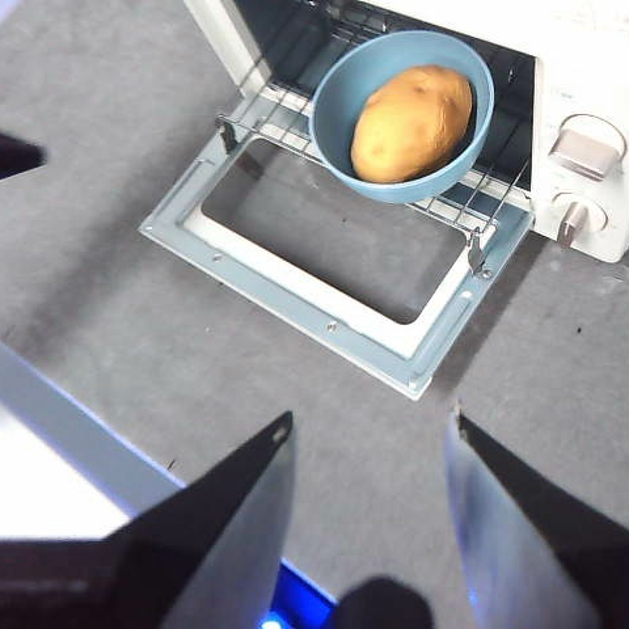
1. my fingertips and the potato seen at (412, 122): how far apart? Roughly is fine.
about 283 mm
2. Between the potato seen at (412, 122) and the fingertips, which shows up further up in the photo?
the potato seen at (412, 122)
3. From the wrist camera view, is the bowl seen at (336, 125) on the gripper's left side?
yes
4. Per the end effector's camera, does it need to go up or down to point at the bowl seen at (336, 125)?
up
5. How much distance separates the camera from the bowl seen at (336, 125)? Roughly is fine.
about 416 mm
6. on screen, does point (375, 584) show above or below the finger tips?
below
